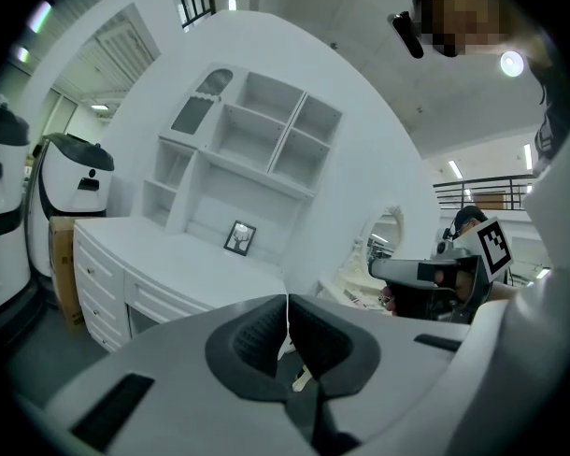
In terms of distance to the camera, between the surface at 339,240 and the surface at 283,183 the larger belongs to the surface at 339,240.
In terms of distance to the camera, between the surface at 401,179 and the surface at 354,108 the larger belongs to the surface at 401,179.
From where the picture was taken, the surface at 355,155 is about 108.0 centimetres away.
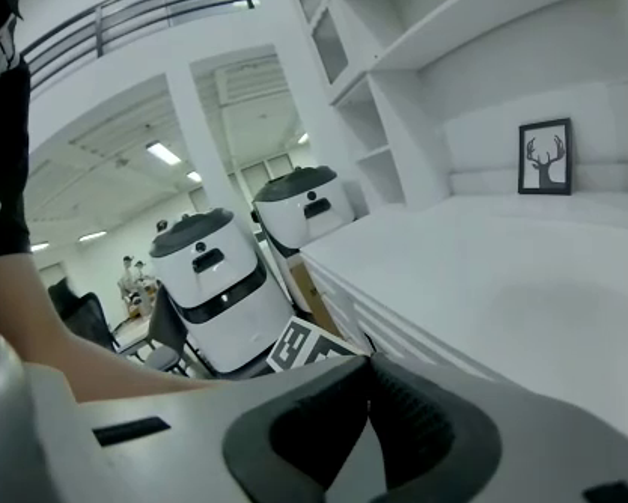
In terms of distance to the camera, between the surface at 252,185 and the surface at 414,220 the larger belongs to the surface at 252,185.
In terms of distance to the camera, between the surface at 261,85 and the surface at 338,181 the larger belongs to the surface at 261,85.
From where the picture was taken, the surface at 457,312 is about 27.9 centimetres away.
